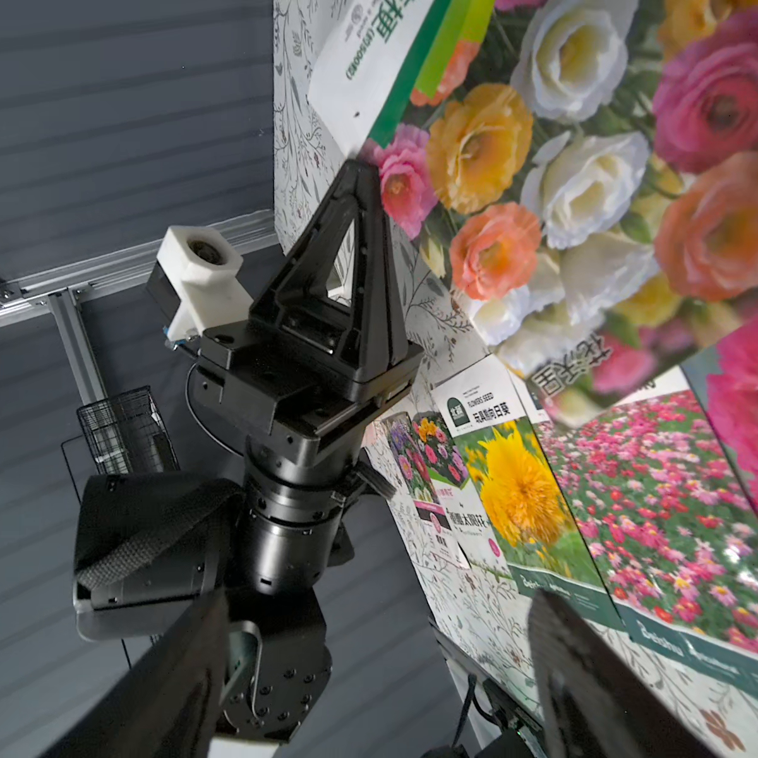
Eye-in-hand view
From the end effector fingertips to the mixed-flower packet at (645, 162) it is 16 cm.
